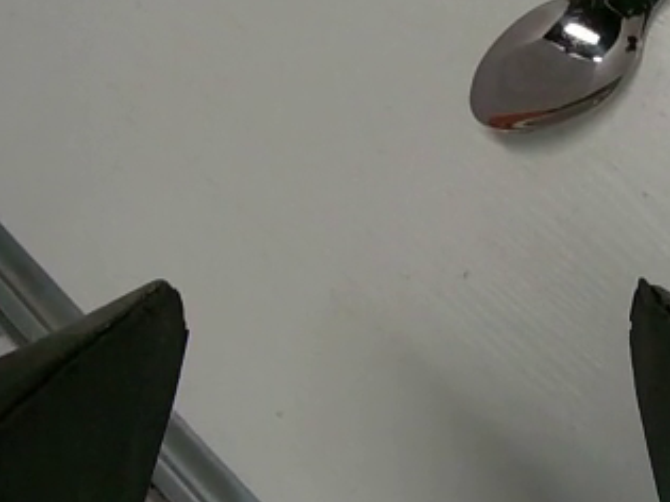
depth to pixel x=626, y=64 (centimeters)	26.2
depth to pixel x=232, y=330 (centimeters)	36.4
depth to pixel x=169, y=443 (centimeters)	38.4
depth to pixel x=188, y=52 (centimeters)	37.2
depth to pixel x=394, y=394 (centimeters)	32.5
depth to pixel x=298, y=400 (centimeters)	34.8
